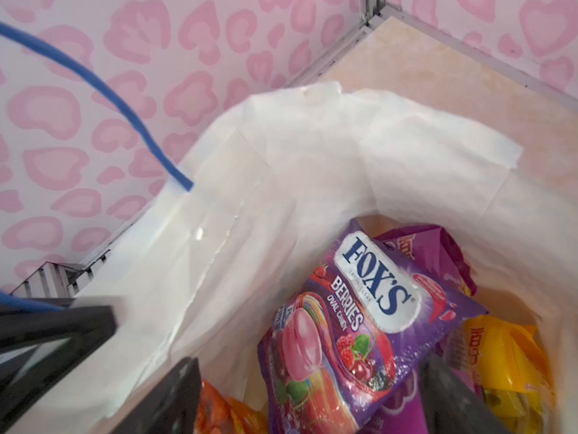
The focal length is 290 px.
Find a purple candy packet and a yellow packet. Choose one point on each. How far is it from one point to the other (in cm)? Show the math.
Purple candy packet: at (374, 309), depth ≈ 19.7 cm
Yellow packet: at (507, 360), depth ≈ 20.5 cm
Difference in the image plane ≈ 10.3 cm
Depth difference = 20.5 − 19.7 = 0.8 cm
Straight-line distance = √(difference in the image plane² + depth difference²) = √(10.3² + 0.8²) = 10.3 cm
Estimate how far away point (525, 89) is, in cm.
40.4
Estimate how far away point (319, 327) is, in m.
0.215
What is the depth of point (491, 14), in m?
0.416
